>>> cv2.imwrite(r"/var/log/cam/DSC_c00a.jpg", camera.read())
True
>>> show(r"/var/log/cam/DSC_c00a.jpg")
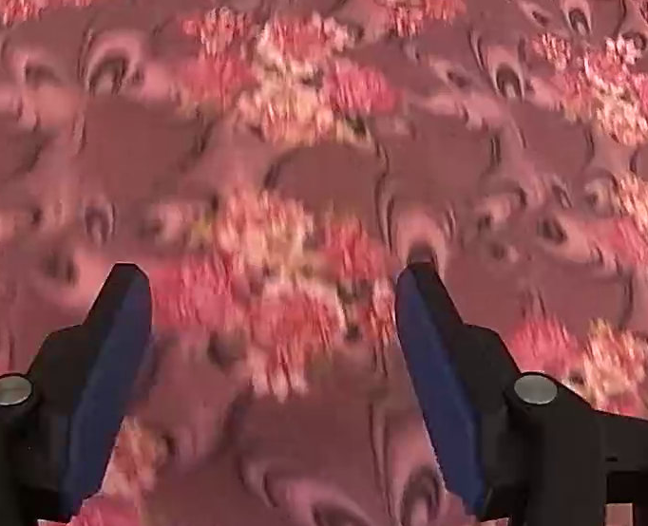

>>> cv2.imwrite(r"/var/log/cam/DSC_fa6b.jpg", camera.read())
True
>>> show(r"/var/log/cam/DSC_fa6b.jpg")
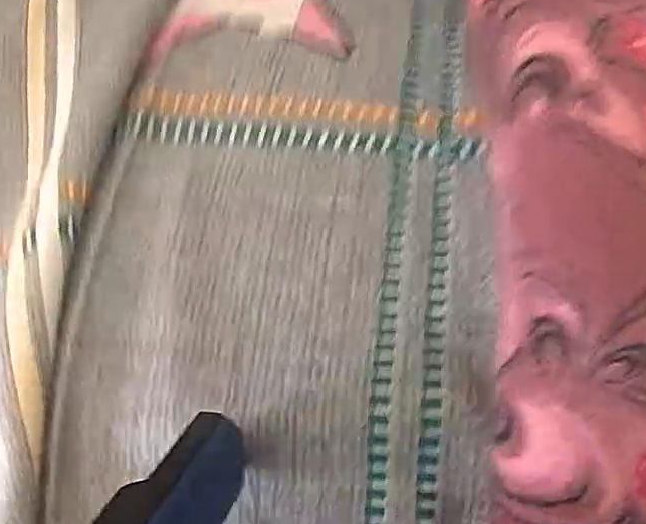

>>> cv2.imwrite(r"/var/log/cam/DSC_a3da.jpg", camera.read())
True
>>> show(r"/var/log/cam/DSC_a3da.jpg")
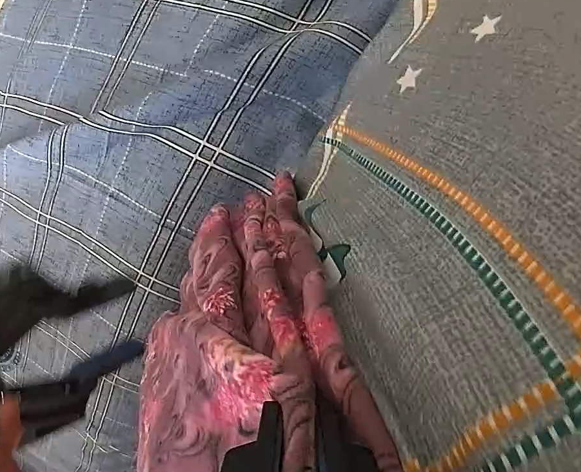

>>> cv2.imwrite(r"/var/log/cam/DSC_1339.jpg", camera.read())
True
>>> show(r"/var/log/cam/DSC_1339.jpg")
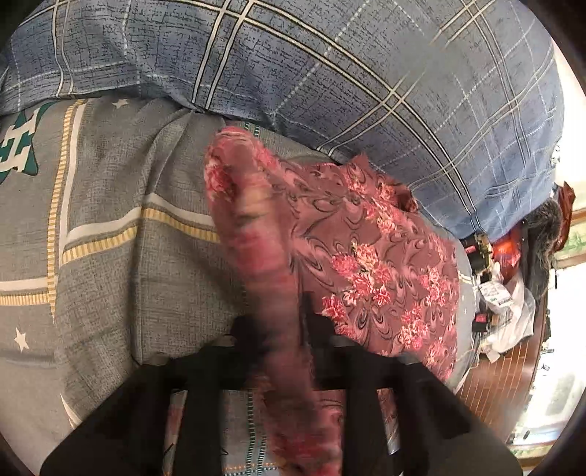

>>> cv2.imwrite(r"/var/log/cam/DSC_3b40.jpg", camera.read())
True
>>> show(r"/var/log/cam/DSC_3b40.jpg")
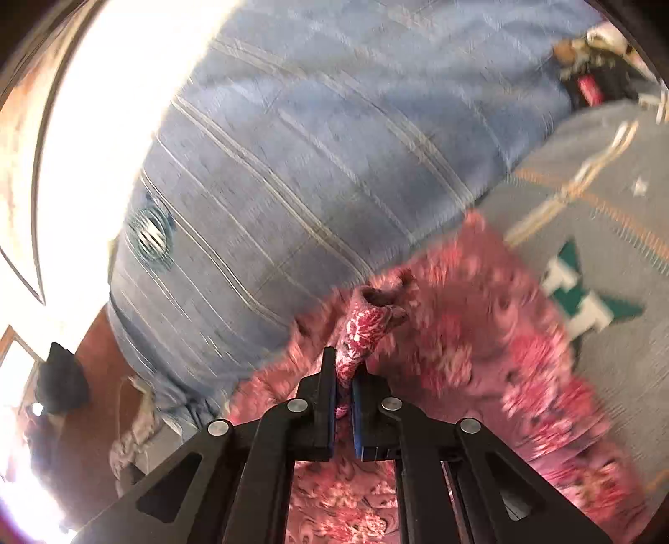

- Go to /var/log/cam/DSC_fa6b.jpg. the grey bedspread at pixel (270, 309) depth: 12.6 cm
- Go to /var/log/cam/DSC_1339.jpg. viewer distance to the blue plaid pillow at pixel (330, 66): 13.2 cm
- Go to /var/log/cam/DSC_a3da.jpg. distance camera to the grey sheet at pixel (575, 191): 7.6 cm
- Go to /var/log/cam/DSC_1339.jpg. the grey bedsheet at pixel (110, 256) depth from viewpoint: 10.3 cm
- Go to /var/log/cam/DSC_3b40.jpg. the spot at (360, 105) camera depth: 23.6 cm
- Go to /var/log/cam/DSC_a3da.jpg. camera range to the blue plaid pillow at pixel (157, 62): 36.3 cm
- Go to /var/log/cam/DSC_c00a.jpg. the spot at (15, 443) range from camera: 7.1 cm
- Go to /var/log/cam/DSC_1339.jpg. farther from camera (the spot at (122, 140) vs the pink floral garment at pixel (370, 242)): The pink floral garment at pixel (370, 242)
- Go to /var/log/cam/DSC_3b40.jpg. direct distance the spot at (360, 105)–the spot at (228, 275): 30.8 cm
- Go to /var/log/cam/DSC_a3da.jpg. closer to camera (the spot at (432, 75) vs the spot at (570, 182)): The spot at (570, 182)
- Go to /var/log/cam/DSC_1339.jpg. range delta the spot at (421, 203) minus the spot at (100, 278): 22.6 cm
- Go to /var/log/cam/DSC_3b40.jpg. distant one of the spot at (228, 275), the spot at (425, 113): The spot at (228, 275)
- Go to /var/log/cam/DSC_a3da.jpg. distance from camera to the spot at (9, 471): 15.1 cm
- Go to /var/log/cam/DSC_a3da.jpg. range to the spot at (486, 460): 7.0 cm
